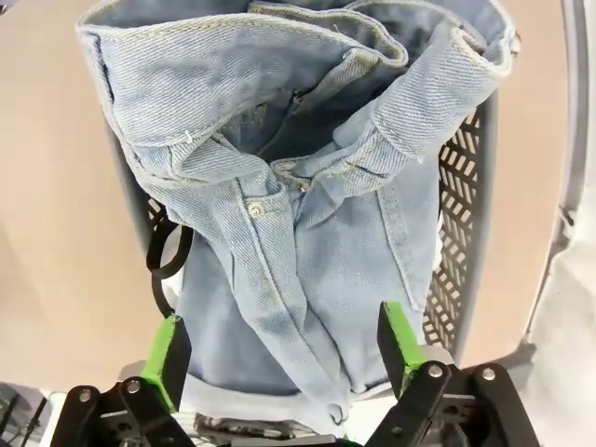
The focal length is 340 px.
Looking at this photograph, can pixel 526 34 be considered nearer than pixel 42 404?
Yes

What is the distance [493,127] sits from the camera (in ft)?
0.558

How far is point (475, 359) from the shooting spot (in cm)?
44.5

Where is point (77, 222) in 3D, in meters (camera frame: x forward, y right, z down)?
(0.331, -0.250, -0.010)

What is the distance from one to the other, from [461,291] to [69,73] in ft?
1.340

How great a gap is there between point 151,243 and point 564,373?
1.885 metres

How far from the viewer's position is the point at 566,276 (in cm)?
123.8

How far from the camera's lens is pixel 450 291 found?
260mm

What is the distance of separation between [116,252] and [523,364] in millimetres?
1748

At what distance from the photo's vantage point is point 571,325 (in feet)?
3.899

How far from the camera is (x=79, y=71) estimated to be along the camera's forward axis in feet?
0.844

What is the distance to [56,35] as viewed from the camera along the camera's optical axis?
236mm

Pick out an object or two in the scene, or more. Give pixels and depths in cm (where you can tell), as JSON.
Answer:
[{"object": "basket", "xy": [461, 234], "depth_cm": 23.2}, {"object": "shorts", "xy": [298, 186]}]

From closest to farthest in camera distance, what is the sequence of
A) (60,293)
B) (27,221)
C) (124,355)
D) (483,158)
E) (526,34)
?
(483,158) → (526,34) → (27,221) → (60,293) → (124,355)

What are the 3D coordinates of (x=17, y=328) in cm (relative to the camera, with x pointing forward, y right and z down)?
(41.6, -47.6, 16.5)

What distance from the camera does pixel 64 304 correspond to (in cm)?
38.8

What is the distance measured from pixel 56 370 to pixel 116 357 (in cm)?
17.4

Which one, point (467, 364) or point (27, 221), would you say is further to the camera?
point (467, 364)
